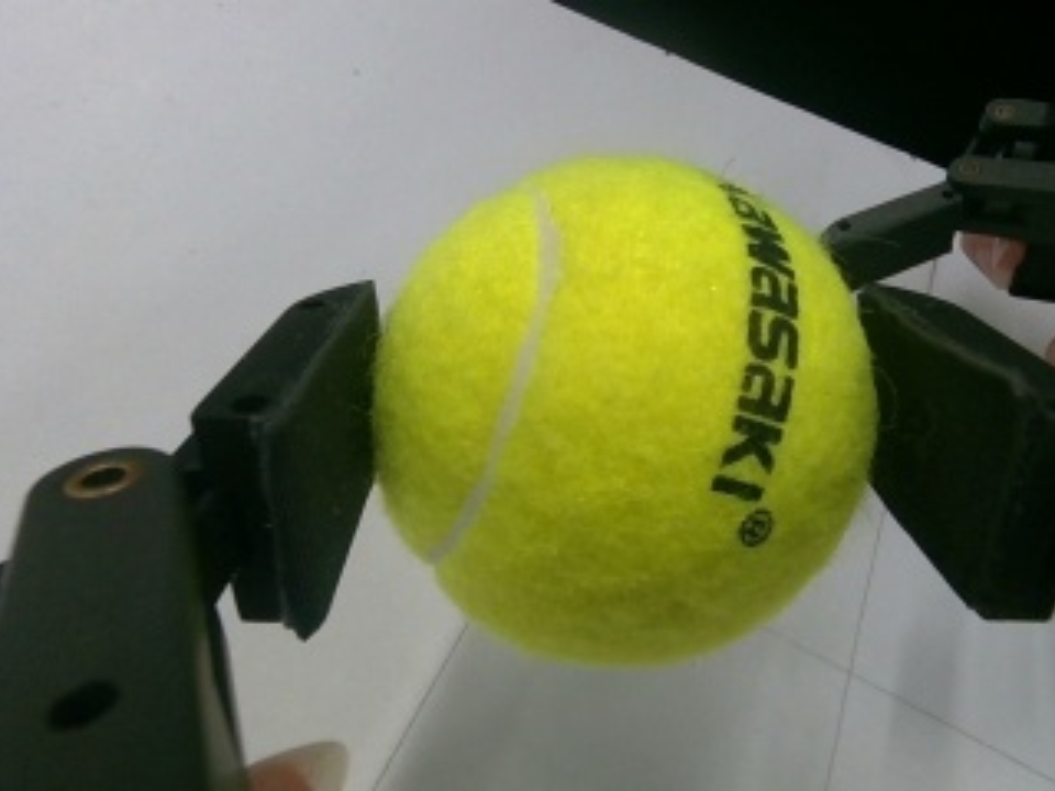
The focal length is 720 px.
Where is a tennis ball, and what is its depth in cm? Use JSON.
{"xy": [624, 403], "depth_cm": 6.4}
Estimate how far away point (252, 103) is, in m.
0.27
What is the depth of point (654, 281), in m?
0.07
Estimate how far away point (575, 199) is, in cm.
7.2
